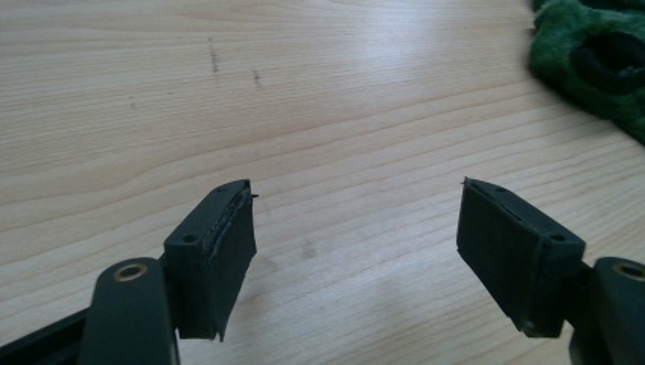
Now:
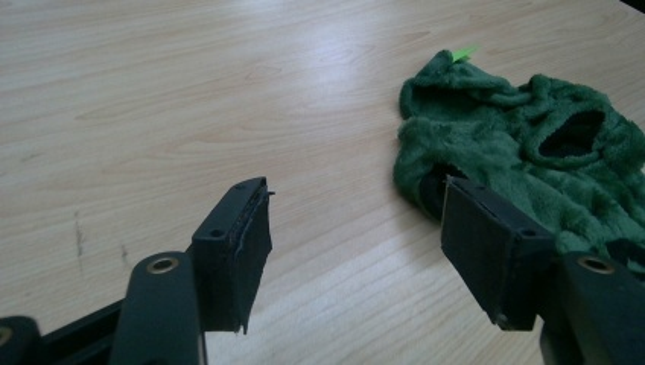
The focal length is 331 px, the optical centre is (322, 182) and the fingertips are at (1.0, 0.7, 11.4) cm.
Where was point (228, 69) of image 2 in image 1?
out of view
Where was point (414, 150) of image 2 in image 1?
[558, 31]
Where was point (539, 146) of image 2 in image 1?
out of view
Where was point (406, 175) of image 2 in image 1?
[549, 50]
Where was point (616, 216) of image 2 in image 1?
out of view
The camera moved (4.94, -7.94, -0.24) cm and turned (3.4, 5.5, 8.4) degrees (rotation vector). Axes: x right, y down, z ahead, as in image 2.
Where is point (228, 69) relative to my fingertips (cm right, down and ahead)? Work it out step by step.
In image 1: out of view, so can't triangulate
Depth ≈ 27.8 cm
Right of the camera = (x − centre x) × depth / focal length = (228 − 322) × 27.8 / 331 = -7.9 cm
Down from the camera = (y − centre y) × depth / focal length = (69 − 182) × 27.8 / 331 = -9.5 cm
Offset = (right, down, depth) − fingertips = (-7.9, -9.5, 27.8) − (1.0, 0.7, 11.4) = (-8.9, -10.2, 16.4) cm
Between the fingers? no
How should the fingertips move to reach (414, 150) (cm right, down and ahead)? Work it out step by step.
In image 1: (558, 31)
Lens distortion: small
Corrected for the turn = (558, 31) rotated by (-3.4, -5.5, -8.4) degrees = (487, 34)
Disparity in y = 34 − 150 = -116 px
Pixels from centre = 34 − 182 = -148 px
Depth = (focal length × move down − pixels from centre × move ahead) / disparity = (331 × (-7.94) − (-148) × (-0.24)) / (-116) = (-2628.14 − 35.52) / (-116) = -2663.66 / (-116) = 23.0 cm
Right of the camera = (x − centre x) × depth / focal length = (414 − 322) × 23.0 / 331 = 6.4 cm
Down from the camera = (y − centre y) × depth / focal length = (150 − 182) × 23.0 / 331 = -2.2 cm
Offset = (right, down, depth) − fingertips = (6.4, -2.2, 23.0) − (1.0, 0.7, 11.4) = (5.4, -2.9, 11.6) cm
Between the fingers? no
